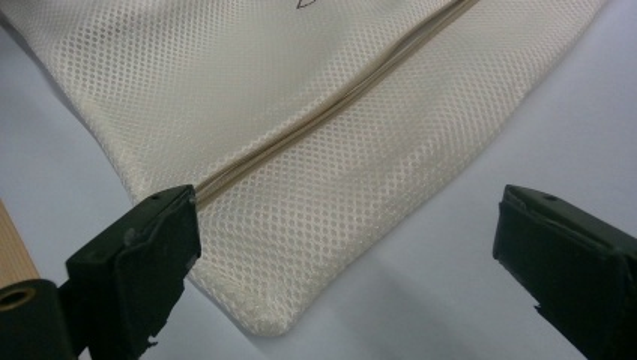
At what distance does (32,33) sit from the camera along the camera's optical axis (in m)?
0.22

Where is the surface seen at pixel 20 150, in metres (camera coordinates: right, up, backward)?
(-0.181, 0.018, -0.198)

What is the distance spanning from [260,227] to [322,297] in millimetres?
40

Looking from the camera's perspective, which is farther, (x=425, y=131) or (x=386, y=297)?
(x=425, y=131)

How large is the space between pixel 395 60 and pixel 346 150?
73mm

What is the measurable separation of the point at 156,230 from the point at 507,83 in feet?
0.62

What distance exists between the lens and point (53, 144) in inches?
7.81

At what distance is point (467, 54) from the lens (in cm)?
19.3

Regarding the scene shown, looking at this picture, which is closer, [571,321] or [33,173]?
[571,321]

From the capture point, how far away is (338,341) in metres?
0.13

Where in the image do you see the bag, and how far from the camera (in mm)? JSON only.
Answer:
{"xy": [272, 318], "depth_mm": 125}

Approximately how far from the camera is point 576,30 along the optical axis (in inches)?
8.12

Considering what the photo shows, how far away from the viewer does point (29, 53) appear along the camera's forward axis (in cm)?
24.5

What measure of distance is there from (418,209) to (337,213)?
39mm

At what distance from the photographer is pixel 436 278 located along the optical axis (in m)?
0.14

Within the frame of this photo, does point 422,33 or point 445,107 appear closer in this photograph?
point 445,107

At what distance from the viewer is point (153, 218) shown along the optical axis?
7.2cm

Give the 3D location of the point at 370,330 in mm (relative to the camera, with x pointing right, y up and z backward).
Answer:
(20, -59, -127)
